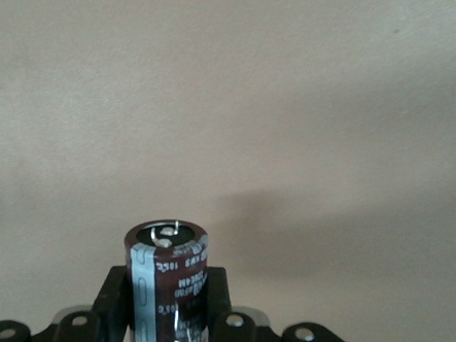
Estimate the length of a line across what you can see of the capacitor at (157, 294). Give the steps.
Physical span: about 2.6 cm
Endpoints: (132, 294), (204, 294)
Apparent span = 204 - 132 = 72 px
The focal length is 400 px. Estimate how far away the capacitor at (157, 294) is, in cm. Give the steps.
Depth = focal length * physical span / apparent span = 400 * 2.6 / 72 = 14.4 cm
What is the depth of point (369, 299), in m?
0.211
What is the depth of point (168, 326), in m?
0.137
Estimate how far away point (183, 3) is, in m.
0.208
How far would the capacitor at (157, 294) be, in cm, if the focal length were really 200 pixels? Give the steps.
Depth = focal length * physical span / apparent span = 200 * 2.6 / 72 = 7.2 cm
